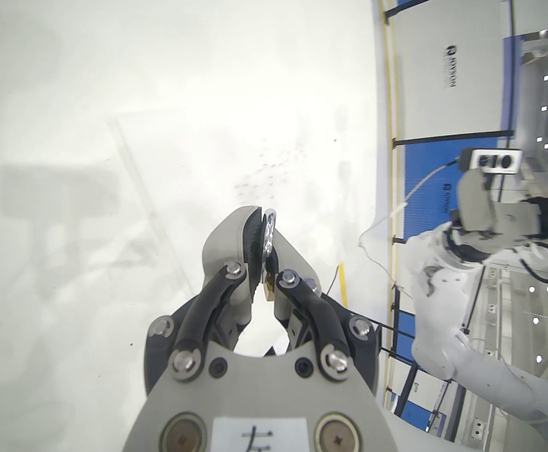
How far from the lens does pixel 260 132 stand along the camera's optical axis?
0.246m

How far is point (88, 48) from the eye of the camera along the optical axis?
127mm

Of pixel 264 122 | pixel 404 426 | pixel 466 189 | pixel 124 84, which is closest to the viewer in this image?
pixel 124 84

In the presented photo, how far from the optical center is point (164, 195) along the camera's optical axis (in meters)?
0.182

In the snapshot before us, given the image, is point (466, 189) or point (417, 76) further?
point (417, 76)

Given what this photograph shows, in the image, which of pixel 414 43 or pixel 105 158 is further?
pixel 414 43

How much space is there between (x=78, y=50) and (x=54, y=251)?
139 mm

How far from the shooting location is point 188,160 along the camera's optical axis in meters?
0.191

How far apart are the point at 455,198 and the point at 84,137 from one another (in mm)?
3238

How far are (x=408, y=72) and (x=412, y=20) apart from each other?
19.41 inches

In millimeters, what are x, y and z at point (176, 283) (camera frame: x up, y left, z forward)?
(-58, 90, 203)

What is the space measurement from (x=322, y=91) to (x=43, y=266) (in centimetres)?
39.5

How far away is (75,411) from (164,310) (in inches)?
4.24

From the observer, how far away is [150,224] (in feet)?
0.582

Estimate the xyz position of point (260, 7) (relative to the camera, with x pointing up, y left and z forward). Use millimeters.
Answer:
(248, 6, 217)

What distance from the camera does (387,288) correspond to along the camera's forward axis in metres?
3.363

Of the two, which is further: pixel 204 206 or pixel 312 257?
pixel 312 257

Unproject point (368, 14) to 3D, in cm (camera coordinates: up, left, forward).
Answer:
(45.1, -21.9, 40.0)

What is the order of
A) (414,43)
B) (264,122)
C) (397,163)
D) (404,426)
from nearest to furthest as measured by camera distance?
(264,122) < (404,426) < (414,43) < (397,163)

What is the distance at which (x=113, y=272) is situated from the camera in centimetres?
16.3

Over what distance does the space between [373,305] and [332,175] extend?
3.239 metres

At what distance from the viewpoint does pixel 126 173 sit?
0.521ft

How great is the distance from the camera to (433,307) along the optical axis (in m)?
0.369
